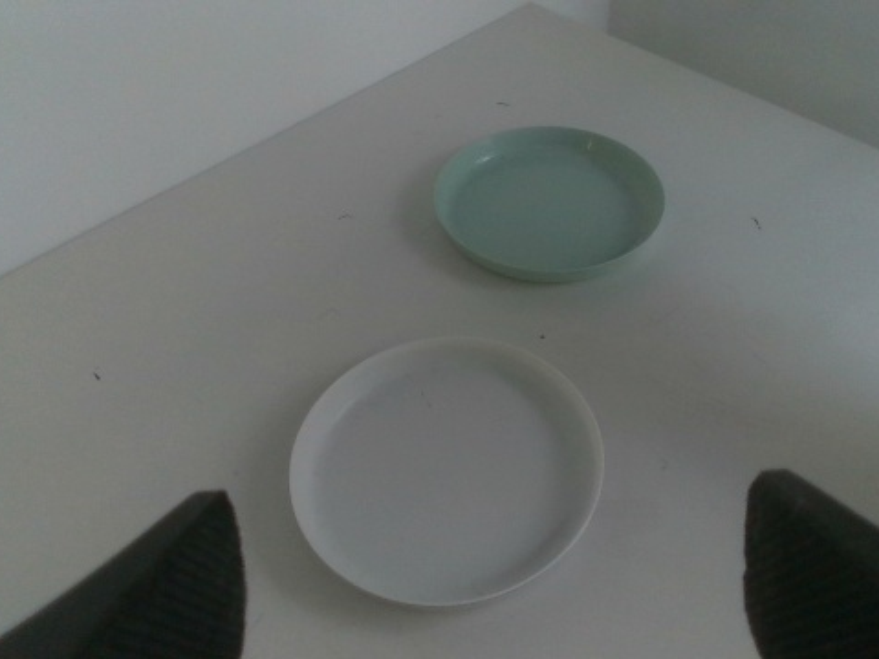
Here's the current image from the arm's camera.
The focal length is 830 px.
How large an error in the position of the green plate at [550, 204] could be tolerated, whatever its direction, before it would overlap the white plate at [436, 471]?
7.4 centimeters.
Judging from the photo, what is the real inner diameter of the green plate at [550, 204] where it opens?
18.0 centimeters.
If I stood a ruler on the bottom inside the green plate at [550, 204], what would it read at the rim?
1.8 centimeters.
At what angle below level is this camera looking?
45 deg.
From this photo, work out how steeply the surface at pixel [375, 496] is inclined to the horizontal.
1 deg.
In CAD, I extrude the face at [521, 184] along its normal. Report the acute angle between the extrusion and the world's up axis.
1 deg.
